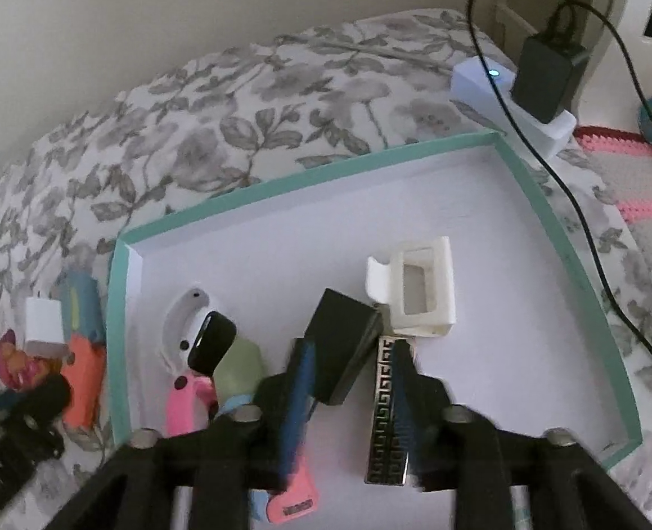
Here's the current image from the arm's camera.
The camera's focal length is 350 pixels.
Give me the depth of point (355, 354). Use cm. 15.5 cm
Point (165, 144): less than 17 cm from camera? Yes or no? no
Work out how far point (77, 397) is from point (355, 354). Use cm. 20.4 cm
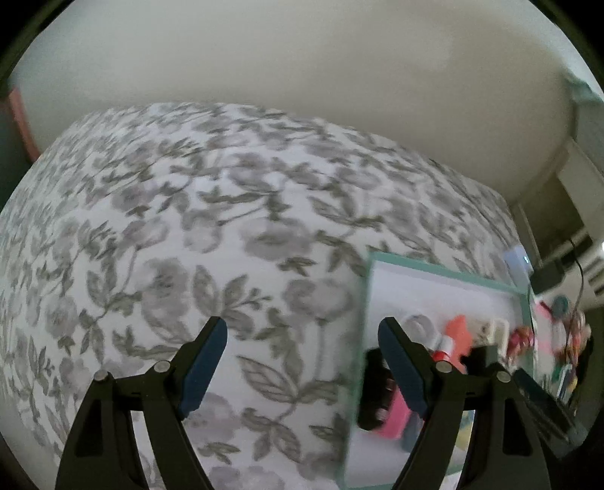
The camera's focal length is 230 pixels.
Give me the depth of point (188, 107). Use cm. 37.2 cm
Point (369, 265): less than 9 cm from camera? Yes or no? no
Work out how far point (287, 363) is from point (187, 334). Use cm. 9.5 cm
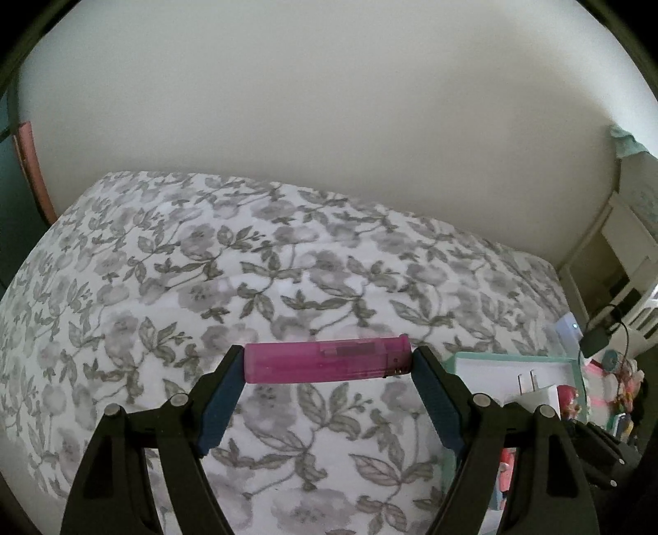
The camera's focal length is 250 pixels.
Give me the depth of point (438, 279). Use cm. 36.3 cm
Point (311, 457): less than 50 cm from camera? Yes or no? yes
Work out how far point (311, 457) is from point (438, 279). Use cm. 30.0 cm
